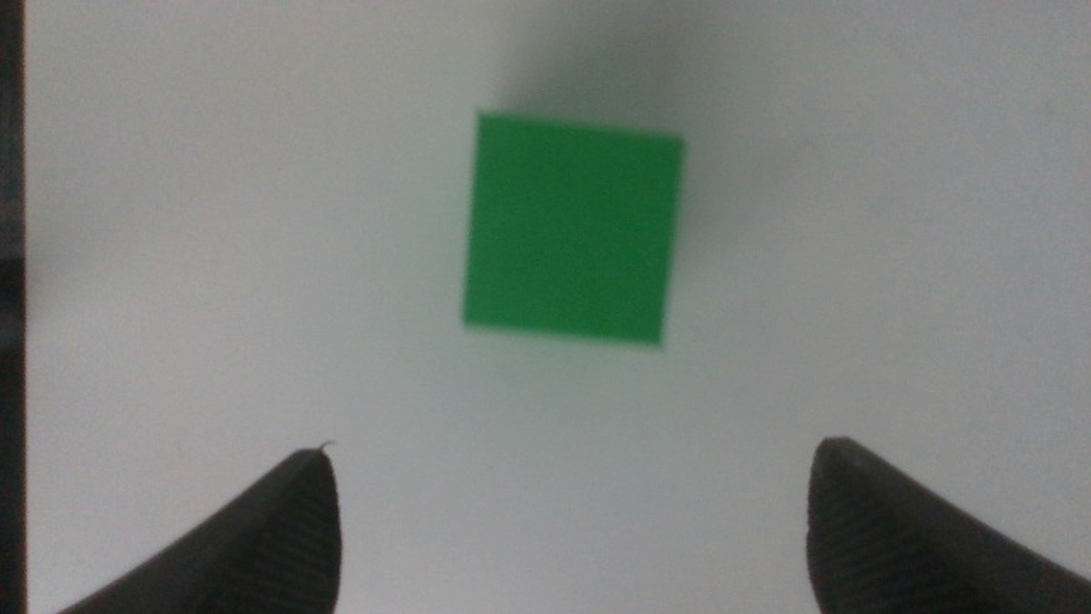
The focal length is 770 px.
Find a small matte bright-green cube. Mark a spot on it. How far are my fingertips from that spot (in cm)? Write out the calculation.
Where the fingertips would meet: pixel (578, 496), depth ~ 11.9 cm
Small matte bright-green cube: pixel (573, 181), depth ~ 17.8 cm
Forward = object depth - fingertip depth = 17.8 - 11.9 = 5.9 cm
Right of the fingertips ~ 0.1 cm
Down from the fingertips ~ -5.9 cm
Distance = sqrt(forward**2 + right**2 + down**2) = sqrt(5.9**2 + 0.1**2 + (-5.9)**2) = 8.3 cm
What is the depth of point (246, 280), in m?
0.229
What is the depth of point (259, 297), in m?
0.230
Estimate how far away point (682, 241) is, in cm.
23.4
